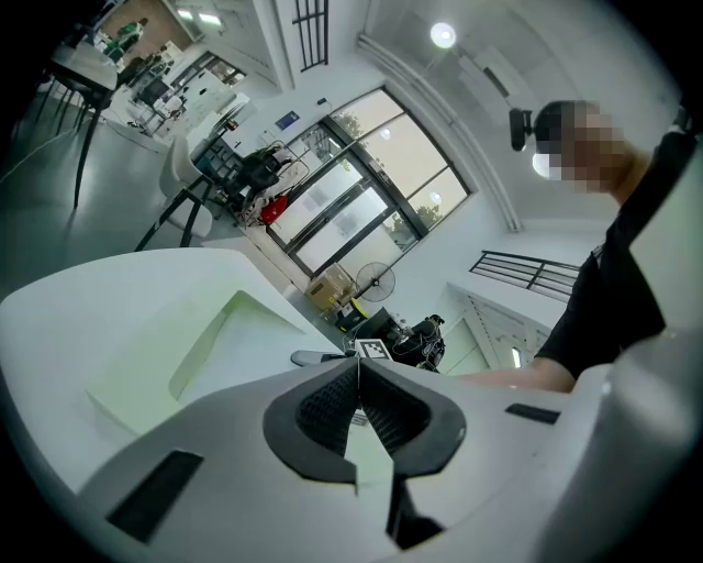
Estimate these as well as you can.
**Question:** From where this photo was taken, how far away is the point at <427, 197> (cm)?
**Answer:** 342 centimetres

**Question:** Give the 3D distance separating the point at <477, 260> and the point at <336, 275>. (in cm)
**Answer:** 343 centimetres

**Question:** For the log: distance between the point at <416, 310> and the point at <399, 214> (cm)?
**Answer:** 219 centimetres

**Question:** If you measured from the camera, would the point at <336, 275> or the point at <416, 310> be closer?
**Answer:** the point at <336, 275>

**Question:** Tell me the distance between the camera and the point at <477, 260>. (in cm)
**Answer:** 359 centimetres

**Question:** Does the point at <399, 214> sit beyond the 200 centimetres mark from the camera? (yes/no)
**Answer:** yes

